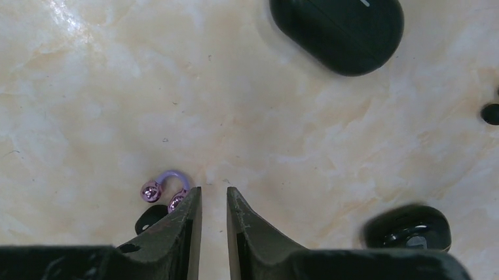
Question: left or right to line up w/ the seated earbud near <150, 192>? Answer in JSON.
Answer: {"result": "left"}

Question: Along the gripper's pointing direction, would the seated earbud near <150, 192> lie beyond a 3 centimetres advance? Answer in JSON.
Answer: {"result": false}

